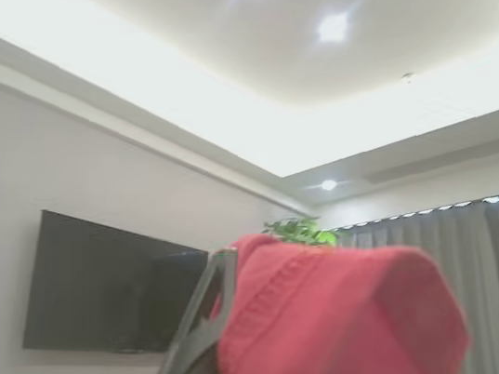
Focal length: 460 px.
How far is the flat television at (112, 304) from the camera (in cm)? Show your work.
True size ≈ 70.6 cm
Opposite edges: (104, 352), (125, 231)
Size in the image = √((125 − 104)² + (352 − 231)²) = 123 px
Distance from the camera = focal length × true size ÷ size in the image = 460 × 70.6 ÷ 123 = 264.0 cm
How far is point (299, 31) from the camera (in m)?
2.452
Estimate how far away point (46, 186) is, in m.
2.544
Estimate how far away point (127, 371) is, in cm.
273.0
